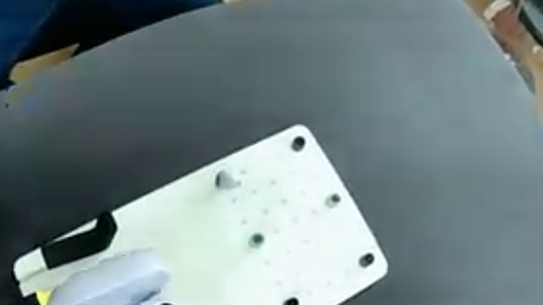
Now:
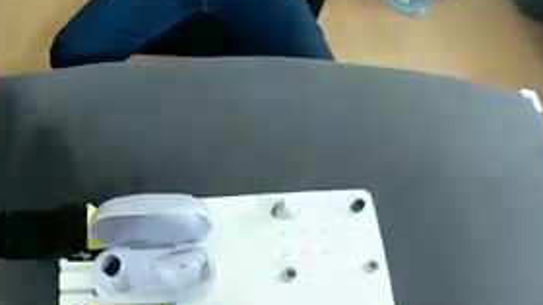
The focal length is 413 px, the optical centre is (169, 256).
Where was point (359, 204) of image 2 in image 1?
[299, 142]
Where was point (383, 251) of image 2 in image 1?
[339, 180]
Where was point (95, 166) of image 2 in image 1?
[31, 203]
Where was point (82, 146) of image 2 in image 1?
[6, 189]
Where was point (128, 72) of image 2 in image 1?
[25, 97]
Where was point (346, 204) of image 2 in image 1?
[286, 147]
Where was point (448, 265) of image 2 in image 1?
[407, 168]
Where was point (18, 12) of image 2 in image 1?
out of view
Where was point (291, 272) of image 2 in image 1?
[258, 237]
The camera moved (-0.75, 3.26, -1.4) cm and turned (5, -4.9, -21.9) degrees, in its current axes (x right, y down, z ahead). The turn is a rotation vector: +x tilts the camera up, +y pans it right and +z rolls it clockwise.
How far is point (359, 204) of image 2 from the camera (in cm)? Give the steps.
In image 1: (299, 142)
Lens distortion: too large to triangulate
Estimated depth ≈ 35.9 cm
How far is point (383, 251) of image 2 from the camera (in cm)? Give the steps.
In image 1: (339, 180)
Lens distortion: too large to triangulate
Estimated depth ≈ 35.0 cm
